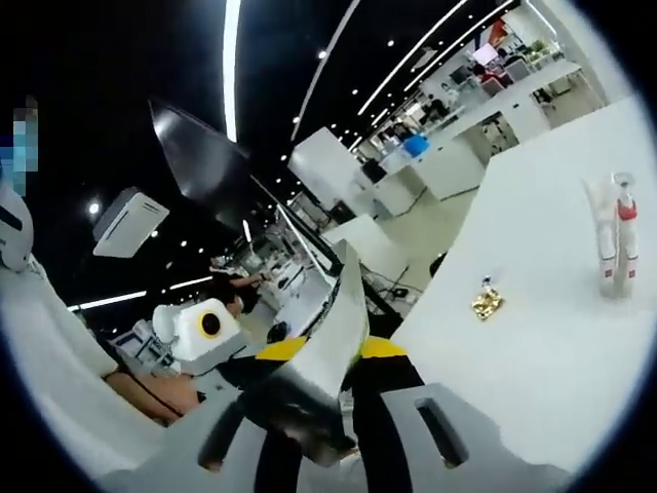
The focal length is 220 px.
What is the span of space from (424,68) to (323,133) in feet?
11.707

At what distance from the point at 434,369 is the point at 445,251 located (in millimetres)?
1823

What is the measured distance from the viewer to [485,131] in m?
2.540

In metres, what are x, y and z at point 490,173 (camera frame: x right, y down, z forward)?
(0.690, -0.296, 0.715)

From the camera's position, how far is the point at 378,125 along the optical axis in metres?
5.194

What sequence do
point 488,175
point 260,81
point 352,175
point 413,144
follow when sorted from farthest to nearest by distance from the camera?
point 352,175 > point 413,144 > point 260,81 > point 488,175

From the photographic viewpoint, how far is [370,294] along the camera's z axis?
0.740m

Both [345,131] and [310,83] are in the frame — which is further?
[345,131]

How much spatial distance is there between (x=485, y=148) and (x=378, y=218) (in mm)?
2695

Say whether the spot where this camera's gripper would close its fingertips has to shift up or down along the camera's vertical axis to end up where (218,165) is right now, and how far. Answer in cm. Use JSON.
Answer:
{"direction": "up", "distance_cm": 22.9}

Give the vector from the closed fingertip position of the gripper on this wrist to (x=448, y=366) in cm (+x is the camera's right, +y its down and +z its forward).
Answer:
(20.2, 17.0, 17.6)

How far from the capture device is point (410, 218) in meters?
3.333

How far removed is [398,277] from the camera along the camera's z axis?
216.6 cm

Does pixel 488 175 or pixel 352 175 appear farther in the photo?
pixel 352 175

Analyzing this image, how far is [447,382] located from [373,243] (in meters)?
1.826

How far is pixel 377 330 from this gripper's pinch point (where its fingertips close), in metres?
1.677

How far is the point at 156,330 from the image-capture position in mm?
146

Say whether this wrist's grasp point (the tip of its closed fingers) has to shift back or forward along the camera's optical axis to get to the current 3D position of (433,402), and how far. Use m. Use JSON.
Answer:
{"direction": "back", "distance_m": 0.080}

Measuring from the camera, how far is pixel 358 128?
506.8 cm

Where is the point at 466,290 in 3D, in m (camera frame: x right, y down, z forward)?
(0.313, 0.111, 0.419)

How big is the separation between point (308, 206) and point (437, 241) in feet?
12.593

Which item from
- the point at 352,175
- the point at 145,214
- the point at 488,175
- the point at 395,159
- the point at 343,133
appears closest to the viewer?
the point at 488,175

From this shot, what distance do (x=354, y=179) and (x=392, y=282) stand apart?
2756mm

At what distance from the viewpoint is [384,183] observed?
3555 millimetres

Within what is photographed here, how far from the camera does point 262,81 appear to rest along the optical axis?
85.52 inches

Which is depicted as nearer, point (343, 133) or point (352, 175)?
point (352, 175)

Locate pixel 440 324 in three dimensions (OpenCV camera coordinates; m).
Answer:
(0.242, 0.180, 0.406)
